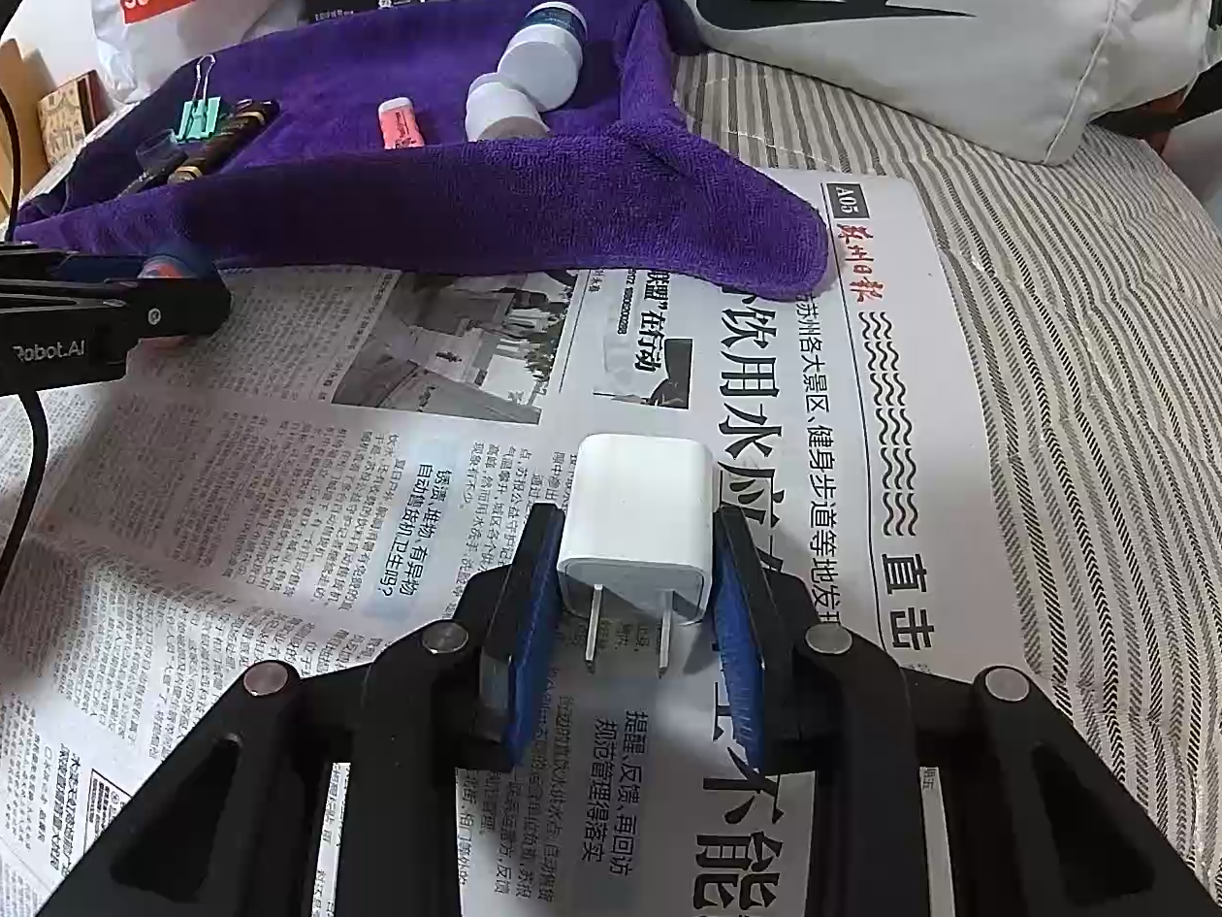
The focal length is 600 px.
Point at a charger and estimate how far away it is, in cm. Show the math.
Pixel: (637, 518)
Endpoints: (559, 548), (712, 559)
Size in pixels = sqrt((712 - 559)^2 + (559 - 548)^2) = 153 px
Physical size ≈ 2.6 cm
Distance = focal length * physical size / size in pixels = 600 * 2.6 / 153 = 10.2 cm
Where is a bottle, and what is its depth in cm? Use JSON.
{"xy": [540, 58], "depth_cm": 22.7}
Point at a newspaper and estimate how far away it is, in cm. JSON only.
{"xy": [298, 487], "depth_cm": 13.2}
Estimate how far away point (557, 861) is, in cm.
8.0
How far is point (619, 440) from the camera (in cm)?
11.5
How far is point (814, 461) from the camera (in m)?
0.136
